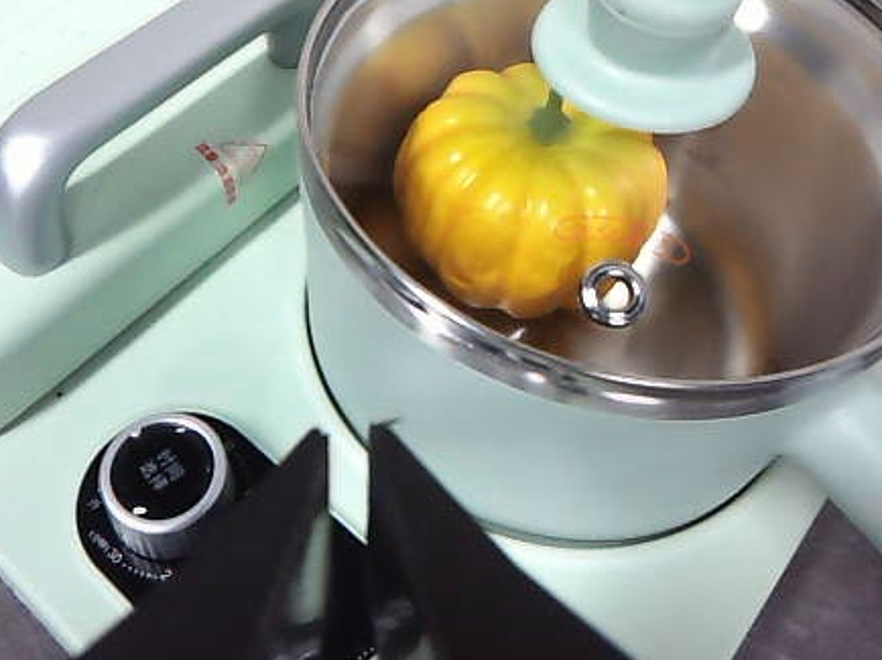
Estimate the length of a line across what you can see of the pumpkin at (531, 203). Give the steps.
Actual size ≈ 7.2 cm
Opposite edges: (408, 128), (618, 257)
Apparent size = √((618 - 408)² + (257 - 128)²) = 246 px
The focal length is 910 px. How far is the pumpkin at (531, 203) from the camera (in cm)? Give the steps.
Depth = focal length × actual size / apparent size = 910 × 7.2 / 246 = 26.6 cm
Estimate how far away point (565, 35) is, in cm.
20.4
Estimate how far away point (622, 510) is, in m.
0.229
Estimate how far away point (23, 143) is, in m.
0.237
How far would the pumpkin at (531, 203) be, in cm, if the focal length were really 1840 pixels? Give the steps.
Depth = focal length × actual size / apparent size = 1840 × 7.2 / 246 = 53.9 cm
